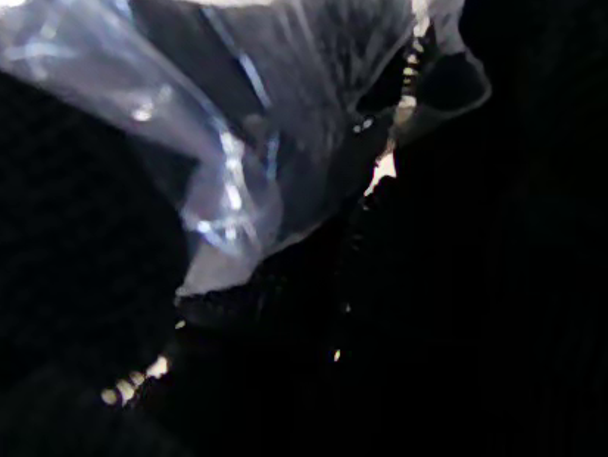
viewer distance to pixel 274,108 (meters) = 0.097
pixel 80,454 distance from viewpoint (meters) = 0.057
estimated depth of pixel 93,235 (meters) = 0.070
depth reading for pixel 62,341 (meters) = 0.068
